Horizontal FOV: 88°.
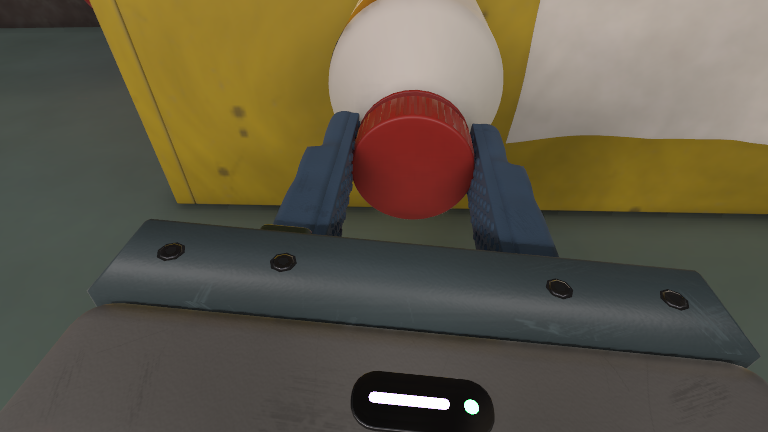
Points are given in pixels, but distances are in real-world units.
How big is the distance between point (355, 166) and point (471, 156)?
0.132ft

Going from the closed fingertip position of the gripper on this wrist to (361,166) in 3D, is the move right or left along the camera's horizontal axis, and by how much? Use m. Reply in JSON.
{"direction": "left", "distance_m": 0.020}

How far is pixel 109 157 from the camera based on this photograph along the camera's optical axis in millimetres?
585

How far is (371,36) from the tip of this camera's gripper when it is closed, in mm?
48

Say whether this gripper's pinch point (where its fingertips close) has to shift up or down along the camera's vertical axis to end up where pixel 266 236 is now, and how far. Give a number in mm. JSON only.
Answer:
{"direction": "down", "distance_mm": 34}

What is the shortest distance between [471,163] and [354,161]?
0.04 metres

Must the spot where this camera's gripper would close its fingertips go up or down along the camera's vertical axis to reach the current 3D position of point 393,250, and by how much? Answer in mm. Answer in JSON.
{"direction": "down", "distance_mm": 37}

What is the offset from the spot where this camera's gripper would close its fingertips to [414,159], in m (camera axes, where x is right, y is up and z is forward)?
(-0.001, -0.011, -0.023)

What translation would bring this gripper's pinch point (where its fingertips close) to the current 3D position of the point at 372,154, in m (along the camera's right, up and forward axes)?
(-0.016, -0.009, -0.024)

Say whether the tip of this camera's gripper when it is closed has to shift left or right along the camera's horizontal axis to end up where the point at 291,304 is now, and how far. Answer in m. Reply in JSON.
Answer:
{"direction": "left", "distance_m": 0.027}

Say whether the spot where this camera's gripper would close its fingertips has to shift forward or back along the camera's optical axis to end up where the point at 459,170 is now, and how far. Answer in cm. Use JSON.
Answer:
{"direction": "back", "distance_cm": 2.2}

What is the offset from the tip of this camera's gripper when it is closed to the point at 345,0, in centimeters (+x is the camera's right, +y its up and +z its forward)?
(-4.4, 15.0, 17.4)

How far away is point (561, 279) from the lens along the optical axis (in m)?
0.07

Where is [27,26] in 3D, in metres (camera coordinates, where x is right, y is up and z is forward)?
(-1.116, 0.593, 1.249)

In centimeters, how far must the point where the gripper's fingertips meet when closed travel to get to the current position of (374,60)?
3.6

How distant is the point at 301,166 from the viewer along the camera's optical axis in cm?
12.1

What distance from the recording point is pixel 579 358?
61 millimetres

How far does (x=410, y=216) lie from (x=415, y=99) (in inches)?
1.71

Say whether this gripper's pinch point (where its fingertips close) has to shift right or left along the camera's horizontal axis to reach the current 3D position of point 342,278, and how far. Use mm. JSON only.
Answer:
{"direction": "left", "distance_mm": 19}

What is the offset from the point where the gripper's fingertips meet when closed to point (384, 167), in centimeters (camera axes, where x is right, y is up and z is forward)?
(-1.1, -1.3, -2.0)
